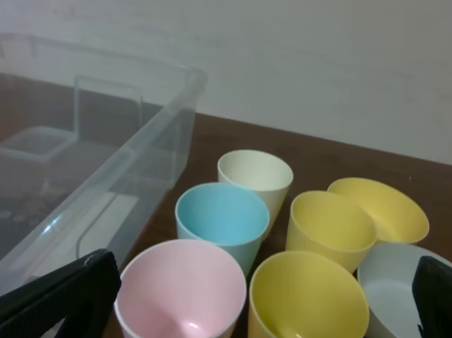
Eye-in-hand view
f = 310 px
<question>how far is the pink cup near (182, 294) off the gripper line vertically in the hand cam</question>
<answer>down: 0.117 meters</answer>
<question>how far is the yellow bowl near (331, 228) away from the gripper tips</question>
<answer>0.230 meters</answer>
<question>What lateral offset do the fingertips have to make up to be aligned with the container near (76, 111)?</question>
<answer>left: 0.264 meters</answer>
<question>Would the gripper have to move left or right to meet the yellow cup near (399, 215)?</question>
<answer>right</answer>
